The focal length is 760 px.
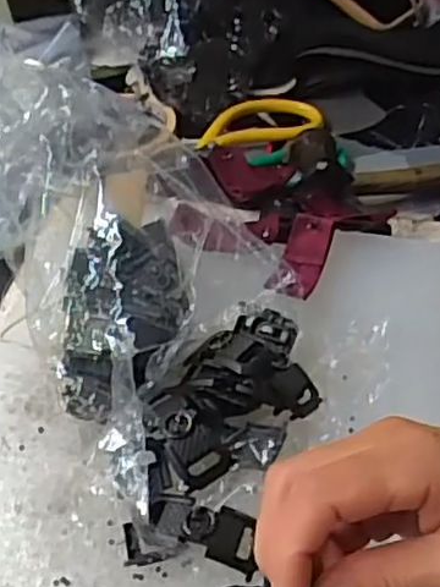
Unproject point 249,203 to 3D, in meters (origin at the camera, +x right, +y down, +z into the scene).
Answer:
(0.021, -0.061, 0.518)

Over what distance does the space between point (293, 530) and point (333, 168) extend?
12.89 inches

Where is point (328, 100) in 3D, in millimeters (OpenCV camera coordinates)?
(93, -164, 652)

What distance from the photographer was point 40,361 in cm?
41.5

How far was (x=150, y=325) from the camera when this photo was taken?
0.394 metres

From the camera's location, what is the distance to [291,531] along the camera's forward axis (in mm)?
229

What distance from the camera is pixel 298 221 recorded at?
0.461 meters

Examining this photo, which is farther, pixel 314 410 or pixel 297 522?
pixel 314 410

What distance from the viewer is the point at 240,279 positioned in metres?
0.418

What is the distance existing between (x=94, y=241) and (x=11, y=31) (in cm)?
33.9

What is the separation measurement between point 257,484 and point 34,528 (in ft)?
0.341

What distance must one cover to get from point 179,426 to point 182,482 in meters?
0.026

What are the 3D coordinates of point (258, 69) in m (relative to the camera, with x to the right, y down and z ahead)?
(0.033, -0.187, 0.645)

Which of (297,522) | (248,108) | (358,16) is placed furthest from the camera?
(358,16)

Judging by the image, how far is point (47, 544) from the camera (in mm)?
345

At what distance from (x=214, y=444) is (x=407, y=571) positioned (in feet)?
0.454

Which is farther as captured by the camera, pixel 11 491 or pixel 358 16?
pixel 358 16

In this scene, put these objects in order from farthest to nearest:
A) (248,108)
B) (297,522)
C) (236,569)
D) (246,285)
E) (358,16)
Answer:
(358,16) → (248,108) → (246,285) → (236,569) → (297,522)

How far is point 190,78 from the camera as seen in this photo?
2.060 feet

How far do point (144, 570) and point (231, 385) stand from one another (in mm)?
96

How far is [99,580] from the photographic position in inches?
12.96

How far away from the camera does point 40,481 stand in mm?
367

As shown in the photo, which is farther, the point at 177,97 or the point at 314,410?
the point at 177,97
